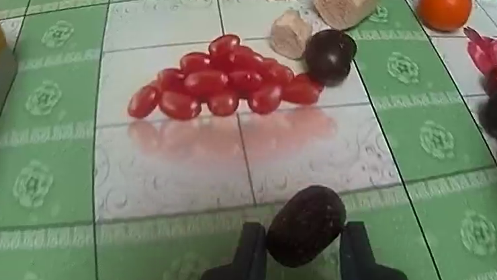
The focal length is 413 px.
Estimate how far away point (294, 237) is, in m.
0.119
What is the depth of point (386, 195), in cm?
17.8
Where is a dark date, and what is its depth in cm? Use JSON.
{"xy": [304, 225], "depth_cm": 12.0}
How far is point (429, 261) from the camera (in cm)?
16.2
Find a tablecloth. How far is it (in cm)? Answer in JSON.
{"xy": [172, 163], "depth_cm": 17.0}
